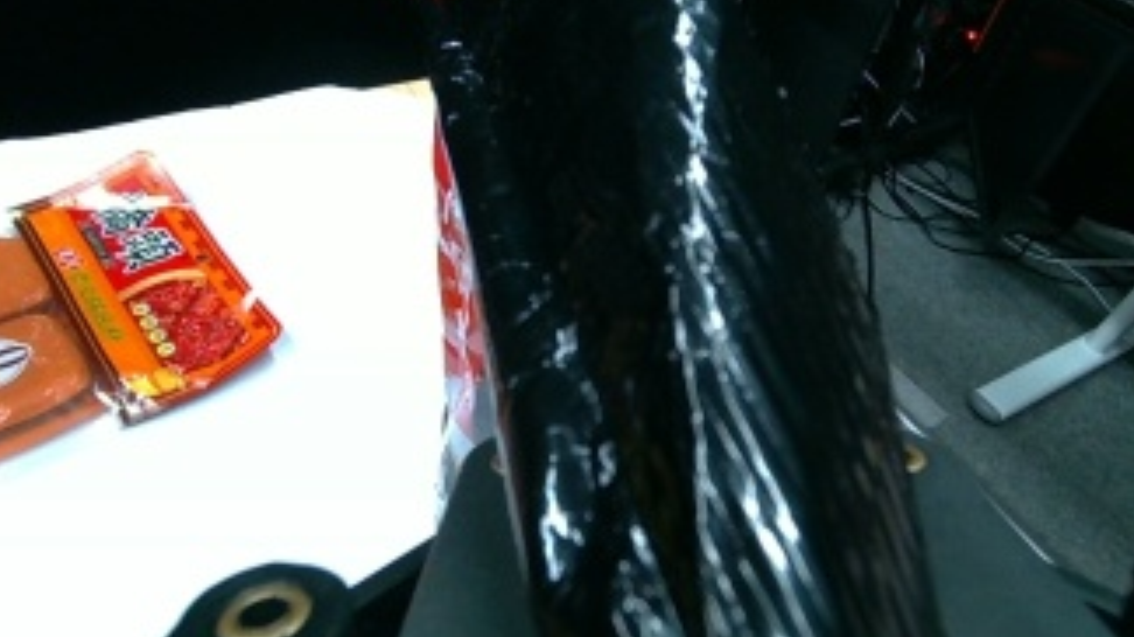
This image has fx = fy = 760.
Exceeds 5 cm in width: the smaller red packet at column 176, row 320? yes
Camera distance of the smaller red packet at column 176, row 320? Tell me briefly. The smaller red packet at column 176, row 320 lies at roughly 417 mm from the camera.
